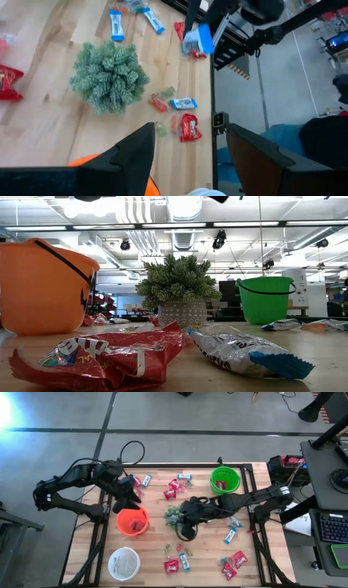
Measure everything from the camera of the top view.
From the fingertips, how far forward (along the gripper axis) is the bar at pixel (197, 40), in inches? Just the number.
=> 5.3
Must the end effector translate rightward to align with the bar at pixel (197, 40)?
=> Yes
